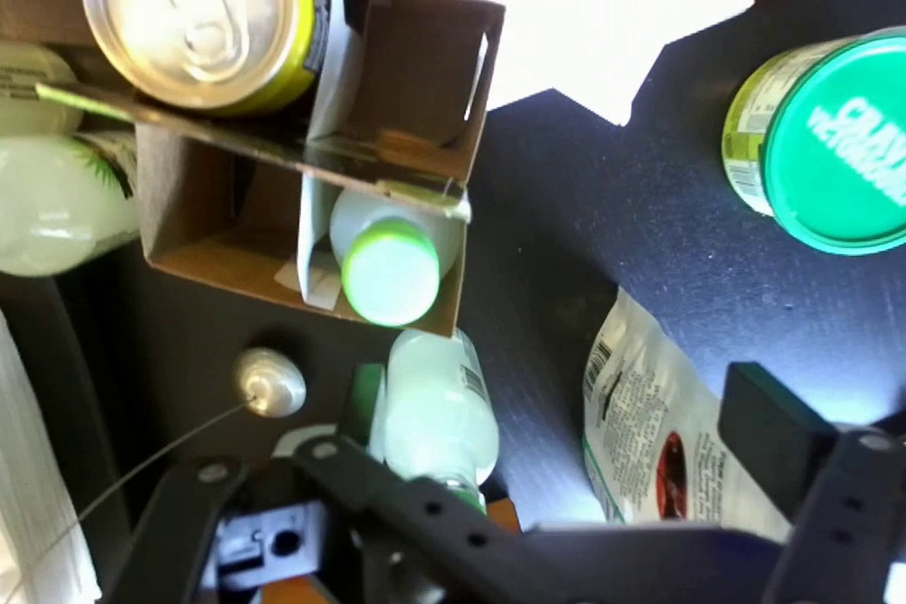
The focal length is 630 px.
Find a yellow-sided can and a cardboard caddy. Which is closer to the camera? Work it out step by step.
Yellow-sided can: at (198, 51), depth ~ 16.7 cm
Cardboard caddy: at (173, 202), depth ~ 23.2 cm
Compare the depths: 16.7 < 23.2
Answer: yellow-sided can
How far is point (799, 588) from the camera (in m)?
0.073
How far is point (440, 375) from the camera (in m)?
0.272
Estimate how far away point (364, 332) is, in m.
0.347
